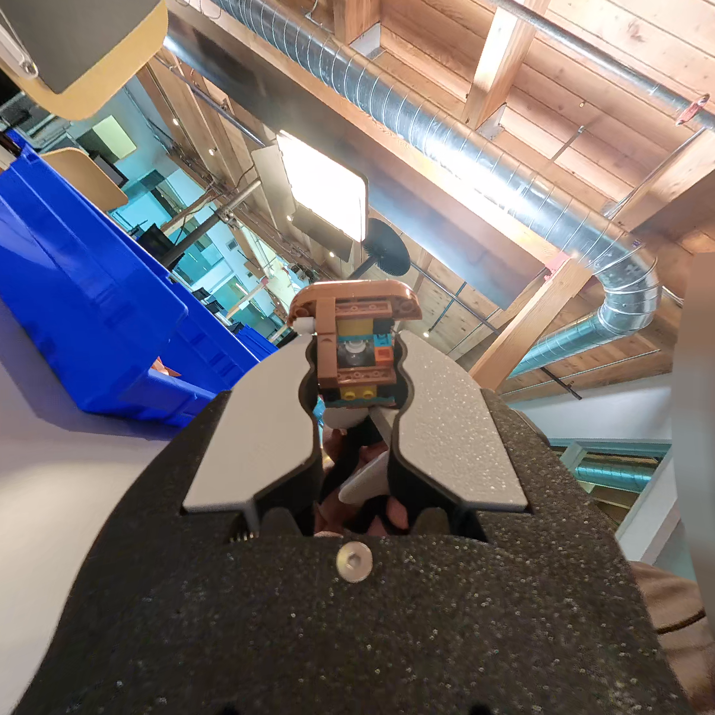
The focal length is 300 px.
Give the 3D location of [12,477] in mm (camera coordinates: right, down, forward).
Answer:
(-157, 55, 136)

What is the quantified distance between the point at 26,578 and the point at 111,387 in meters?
0.128

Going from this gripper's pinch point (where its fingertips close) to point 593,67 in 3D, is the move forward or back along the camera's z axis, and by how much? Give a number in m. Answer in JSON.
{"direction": "forward", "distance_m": 1.627}

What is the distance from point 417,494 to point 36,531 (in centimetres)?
16.4

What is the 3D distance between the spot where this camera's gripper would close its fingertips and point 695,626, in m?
0.323

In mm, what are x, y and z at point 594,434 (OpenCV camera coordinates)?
(2176, 706, 2754)

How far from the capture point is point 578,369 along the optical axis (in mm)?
3678

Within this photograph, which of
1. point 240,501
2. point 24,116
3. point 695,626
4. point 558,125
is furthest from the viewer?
point 24,116

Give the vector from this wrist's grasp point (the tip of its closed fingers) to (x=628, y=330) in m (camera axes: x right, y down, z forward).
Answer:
(1.741, -0.164, 1.780)

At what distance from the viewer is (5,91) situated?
2.493 meters

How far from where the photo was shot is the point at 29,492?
0.450 ft

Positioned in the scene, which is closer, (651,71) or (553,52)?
(651,71)

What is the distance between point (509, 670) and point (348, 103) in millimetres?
3328

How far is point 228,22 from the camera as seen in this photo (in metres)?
2.748

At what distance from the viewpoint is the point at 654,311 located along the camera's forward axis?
1786mm

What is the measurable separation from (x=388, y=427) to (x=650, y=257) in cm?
227.6

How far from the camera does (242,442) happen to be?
0.076 metres

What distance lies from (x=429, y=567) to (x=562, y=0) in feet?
9.267

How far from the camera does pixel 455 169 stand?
1.949 m

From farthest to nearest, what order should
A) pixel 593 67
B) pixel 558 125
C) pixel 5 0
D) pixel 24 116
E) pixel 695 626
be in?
1. pixel 24 116
2. pixel 558 125
3. pixel 593 67
4. pixel 5 0
5. pixel 695 626

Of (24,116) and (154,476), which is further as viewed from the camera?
(24,116)

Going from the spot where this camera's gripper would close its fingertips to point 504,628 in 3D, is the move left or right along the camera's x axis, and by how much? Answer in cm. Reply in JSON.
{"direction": "right", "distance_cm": 2.2}

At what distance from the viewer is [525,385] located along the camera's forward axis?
467.6 centimetres

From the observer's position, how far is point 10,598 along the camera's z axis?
0.103 m

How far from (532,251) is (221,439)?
2716 mm

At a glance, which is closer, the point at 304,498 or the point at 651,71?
the point at 304,498

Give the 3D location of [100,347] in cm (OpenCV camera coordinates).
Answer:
(-19.0, -0.8, 22.2)
